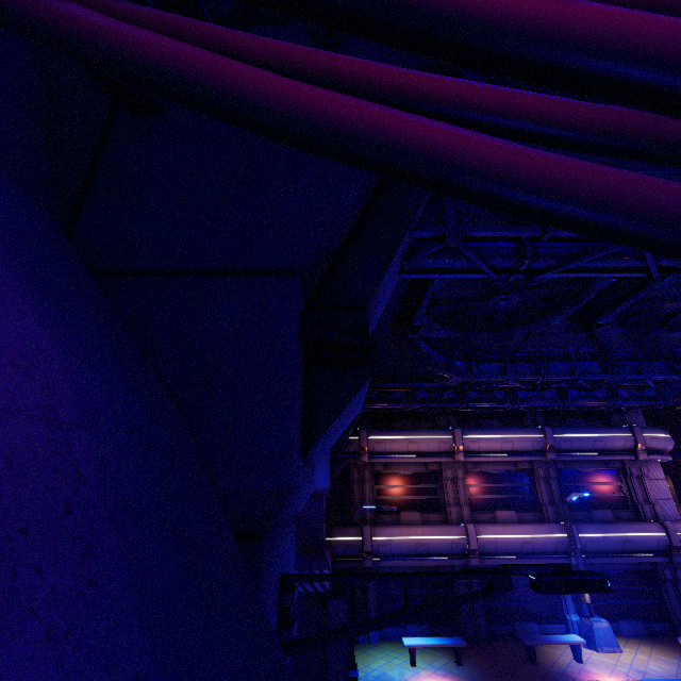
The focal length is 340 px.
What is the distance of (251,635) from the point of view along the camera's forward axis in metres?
1.26

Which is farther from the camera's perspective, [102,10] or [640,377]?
[640,377]

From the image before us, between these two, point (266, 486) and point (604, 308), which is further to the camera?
point (604, 308)

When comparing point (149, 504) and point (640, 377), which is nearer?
point (149, 504)

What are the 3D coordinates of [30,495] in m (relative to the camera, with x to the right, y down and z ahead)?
(-0.72, 0.36, 0.79)

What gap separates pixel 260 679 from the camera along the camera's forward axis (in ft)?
3.79

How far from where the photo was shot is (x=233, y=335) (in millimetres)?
2822

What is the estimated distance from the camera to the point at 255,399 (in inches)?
103

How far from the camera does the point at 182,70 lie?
69 centimetres

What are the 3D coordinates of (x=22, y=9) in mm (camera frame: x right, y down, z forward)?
(-722, -754, 774)

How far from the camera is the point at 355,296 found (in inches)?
148

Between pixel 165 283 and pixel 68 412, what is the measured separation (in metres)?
2.31

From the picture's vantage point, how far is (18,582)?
2.29 ft

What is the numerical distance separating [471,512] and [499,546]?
1.92 meters

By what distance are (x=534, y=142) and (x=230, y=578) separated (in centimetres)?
182

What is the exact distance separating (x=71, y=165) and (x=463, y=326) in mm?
11635

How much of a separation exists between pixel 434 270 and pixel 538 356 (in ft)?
33.3

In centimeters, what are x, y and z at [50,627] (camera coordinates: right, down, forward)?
(-59, 58, 69)

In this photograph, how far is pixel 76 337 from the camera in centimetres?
127

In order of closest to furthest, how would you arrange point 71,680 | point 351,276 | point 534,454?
1. point 71,680
2. point 351,276
3. point 534,454

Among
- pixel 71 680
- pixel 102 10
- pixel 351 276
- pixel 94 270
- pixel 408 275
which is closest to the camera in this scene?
pixel 71 680

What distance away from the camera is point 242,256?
3.14 m

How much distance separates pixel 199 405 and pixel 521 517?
66.9ft
